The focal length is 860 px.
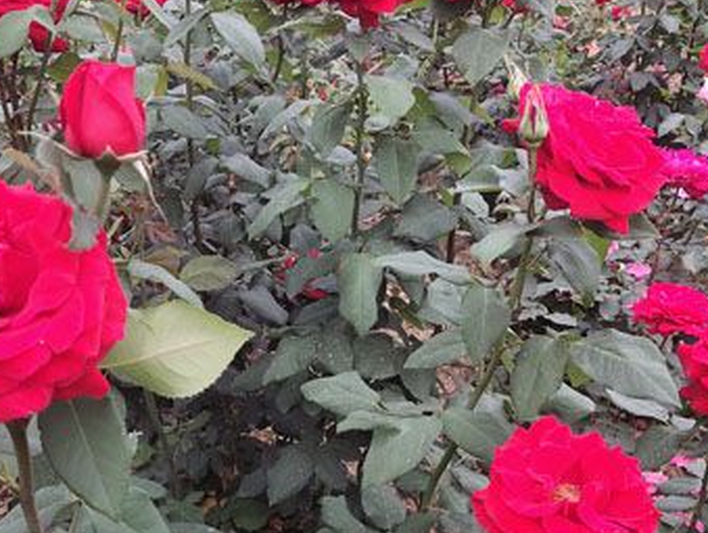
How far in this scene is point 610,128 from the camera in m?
1.19

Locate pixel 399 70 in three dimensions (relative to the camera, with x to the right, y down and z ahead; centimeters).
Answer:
(9, -41, 185)

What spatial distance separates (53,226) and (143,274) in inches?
22.8

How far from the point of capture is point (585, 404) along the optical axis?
160 cm

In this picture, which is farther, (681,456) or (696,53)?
(696,53)

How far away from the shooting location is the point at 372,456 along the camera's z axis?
1386mm

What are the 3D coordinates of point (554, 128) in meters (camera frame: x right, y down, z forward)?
(0.26, -0.18, 1.18)

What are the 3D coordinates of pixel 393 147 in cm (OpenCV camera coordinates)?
(7, -23, 172)

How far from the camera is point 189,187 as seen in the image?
194 centimetres

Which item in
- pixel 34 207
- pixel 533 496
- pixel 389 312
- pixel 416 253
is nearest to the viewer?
pixel 34 207

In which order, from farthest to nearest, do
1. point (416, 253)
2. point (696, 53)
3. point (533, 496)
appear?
point (696, 53)
point (416, 253)
point (533, 496)

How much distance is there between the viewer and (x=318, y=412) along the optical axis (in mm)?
1899

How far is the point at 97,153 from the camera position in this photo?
0.88 m

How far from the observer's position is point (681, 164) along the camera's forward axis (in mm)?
2756

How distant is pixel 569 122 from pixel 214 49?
136 centimetres

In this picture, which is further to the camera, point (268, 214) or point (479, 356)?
point (268, 214)

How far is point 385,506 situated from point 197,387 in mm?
899

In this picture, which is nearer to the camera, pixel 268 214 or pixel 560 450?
pixel 560 450

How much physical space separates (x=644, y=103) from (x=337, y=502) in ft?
9.95

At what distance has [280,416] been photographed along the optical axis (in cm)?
201

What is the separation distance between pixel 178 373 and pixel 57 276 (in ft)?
0.70

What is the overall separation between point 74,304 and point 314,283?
4.04 feet

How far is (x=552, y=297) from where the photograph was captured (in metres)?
3.64
